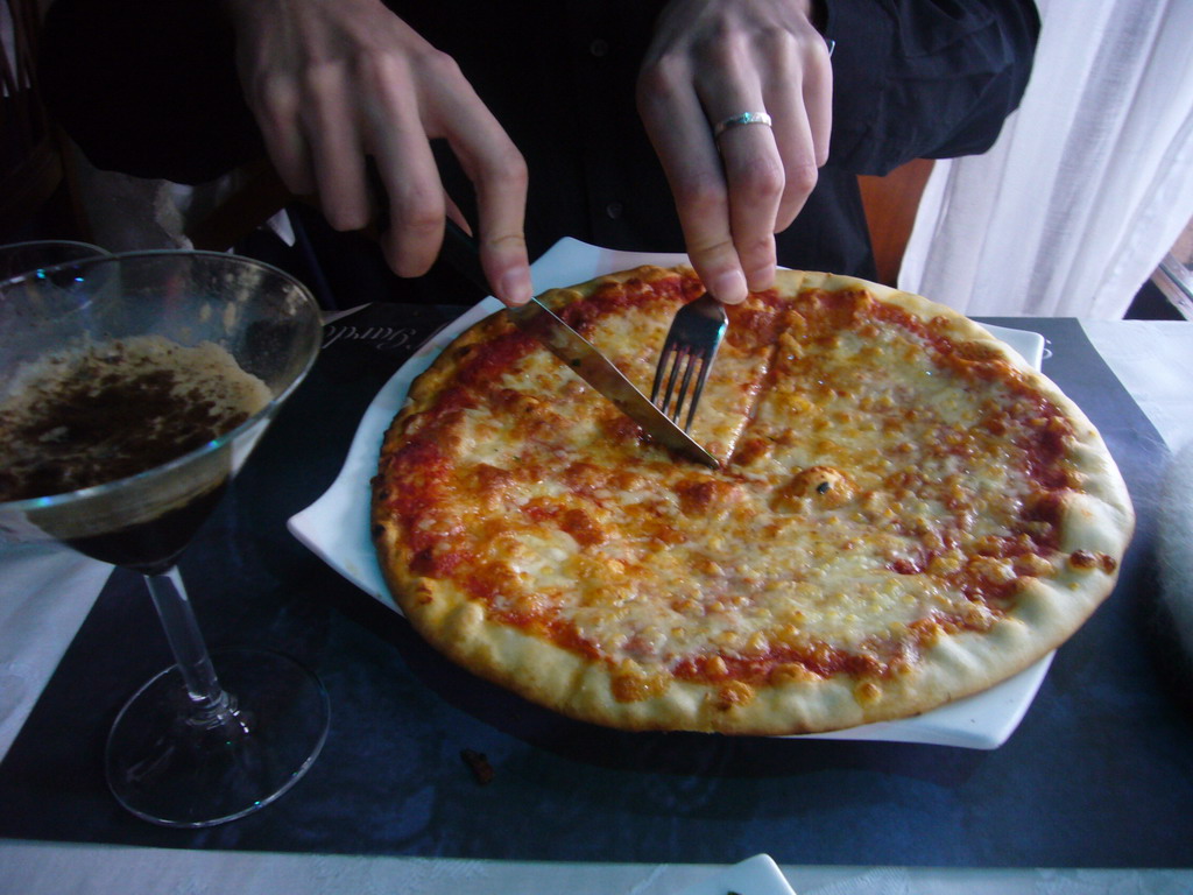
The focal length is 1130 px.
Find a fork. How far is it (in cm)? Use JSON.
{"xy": [689, 356], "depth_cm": 49.2}
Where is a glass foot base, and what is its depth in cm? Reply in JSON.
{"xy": [216, 745], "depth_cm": 41.0}
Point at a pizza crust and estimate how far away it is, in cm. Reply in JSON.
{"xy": [785, 685], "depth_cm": 38.3}
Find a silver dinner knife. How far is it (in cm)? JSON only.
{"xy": [577, 354], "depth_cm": 46.8}
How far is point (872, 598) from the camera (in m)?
0.413
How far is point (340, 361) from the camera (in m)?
0.604
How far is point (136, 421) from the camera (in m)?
0.358
